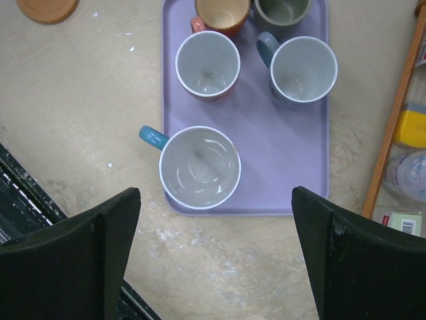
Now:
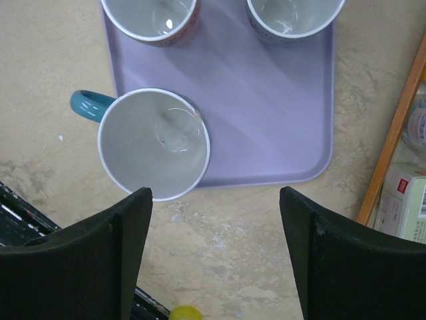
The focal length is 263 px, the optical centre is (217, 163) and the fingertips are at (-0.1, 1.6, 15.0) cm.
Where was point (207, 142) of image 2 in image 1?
[239, 167]
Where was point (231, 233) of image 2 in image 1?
[242, 259]
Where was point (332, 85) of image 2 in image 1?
[327, 139]
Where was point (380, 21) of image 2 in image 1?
[361, 98]
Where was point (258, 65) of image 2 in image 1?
[272, 122]
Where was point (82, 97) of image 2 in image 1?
[149, 129]
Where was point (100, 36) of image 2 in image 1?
[156, 92]
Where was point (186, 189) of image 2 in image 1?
[214, 204]
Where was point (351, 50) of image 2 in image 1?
[341, 116]
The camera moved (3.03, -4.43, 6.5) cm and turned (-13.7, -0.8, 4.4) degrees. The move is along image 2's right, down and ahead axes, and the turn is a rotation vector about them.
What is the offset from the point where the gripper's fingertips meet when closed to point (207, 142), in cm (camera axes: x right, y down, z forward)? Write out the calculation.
Same point in image 1: (239, 167)
Lens distortion: small
Corrected for the turn = (239, 167) rotated by (13.7, 0.8, -4.4) degrees = (241, 101)
Shift in y = 101 - 142 = -41 px
Pixels from centre = 101 - 163 = -62 px
Depth = (focal length * move down - pixels from centre * move ahead) / shift = (263 * (-4.43) - (-62) * 6.5) / (-41) = (-1165.09 - (-403)) / (-41) = -762.09 / (-41) = 18.6 cm
Right of the camera = (x - centre x) * depth / focal length = (207 - 217) * 18.6 / 263 = -0.7 cm
Down from the camera = (y - centre y) * depth / focal length = (142 - 163) * 18.6 / 263 = -1.5 cm
Offset = (right, down, depth) - fingertips = (-0.7, -1.5, 18.6) - (-0.1, 1.6, 15.0) = (-0.6, -3.1, 3.6) cm
Would closing now pinch that exact spot? no
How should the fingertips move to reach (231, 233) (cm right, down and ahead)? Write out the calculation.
Same point in image 1: (242, 259)
Lens distortion: small
Corrected for the turn = (242, 259) rotated by (13.7, 0.8, -4.4) degrees = (249, 190)
Shift in y = 190 - 233 = -43 px
Pixels from centre = 190 - 163 = 27 px
Depth = (focal length * move down - pixels from centre * move ahead) / shift = (263 * (-4.43) - 27 * 6.5) / (-43) = (-1165.09 - 175.5) / (-43) = -1340.59 / (-43) = 31.2 cm
Right of the camera = (x - centre x) * depth / focal length = (231 - 217) * 31.2 / 263 = 1.7 cm
Down from the camera = (y - centre y) * depth / focal length = (233 - 163) * 31.2 / 263 = 8.3 cm
Offset = (right, down, depth) - fingertips = (1.7, 8.3, 31.2) - (-0.1, 1.6, 15.0) = (1.8, 6.7, 16.2) cm
Would closing now pinch that exact spot? no
